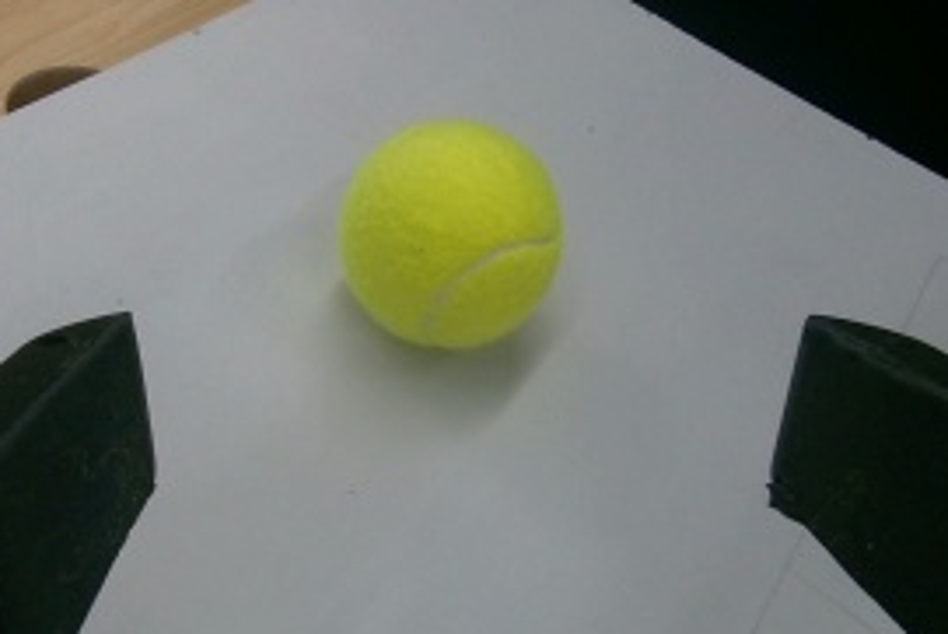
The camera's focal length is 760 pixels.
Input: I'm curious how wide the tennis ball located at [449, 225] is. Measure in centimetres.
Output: ~6.2 cm
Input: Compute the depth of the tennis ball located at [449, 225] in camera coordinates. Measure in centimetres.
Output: ~19.9 cm
